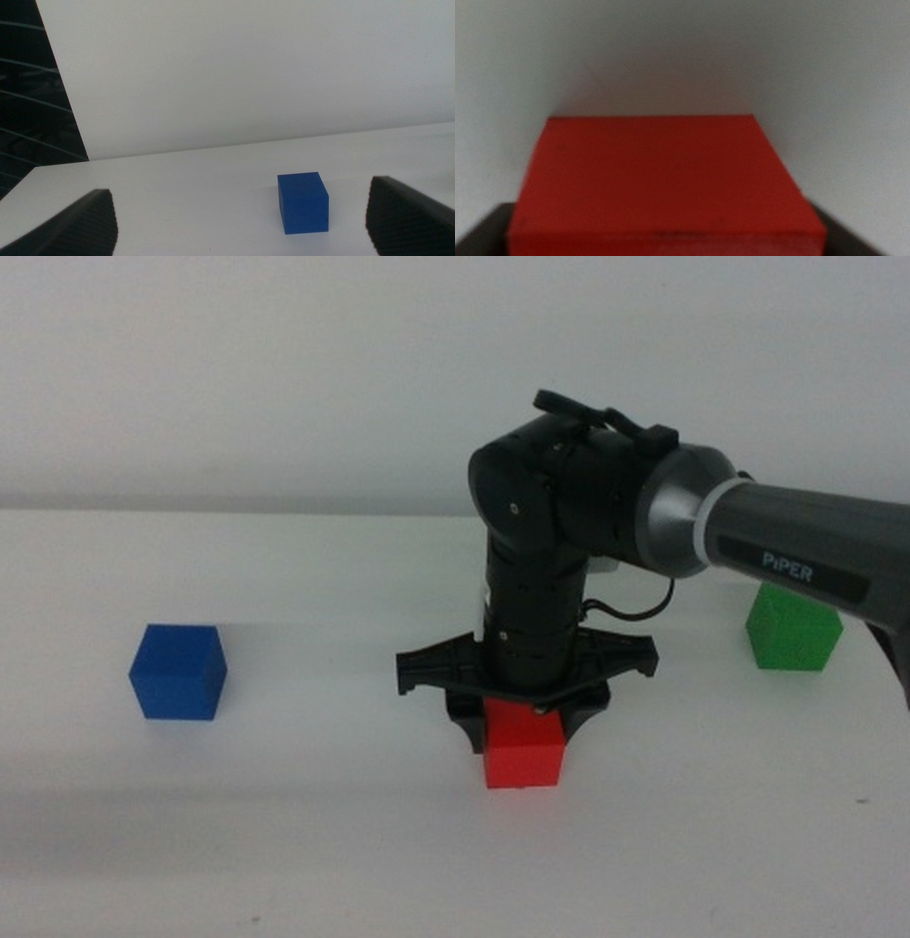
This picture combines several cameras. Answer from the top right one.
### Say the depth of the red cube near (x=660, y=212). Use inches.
3.6 in.

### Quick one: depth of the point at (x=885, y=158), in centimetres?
About 14.1 cm.

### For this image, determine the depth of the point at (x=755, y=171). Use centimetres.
Maybe 10.8 cm.

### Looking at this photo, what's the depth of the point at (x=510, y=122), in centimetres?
Estimated at 12.2 cm.

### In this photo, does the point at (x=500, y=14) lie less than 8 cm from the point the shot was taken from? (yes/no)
no

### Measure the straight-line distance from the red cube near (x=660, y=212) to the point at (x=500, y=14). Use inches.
Around 2.3 in.

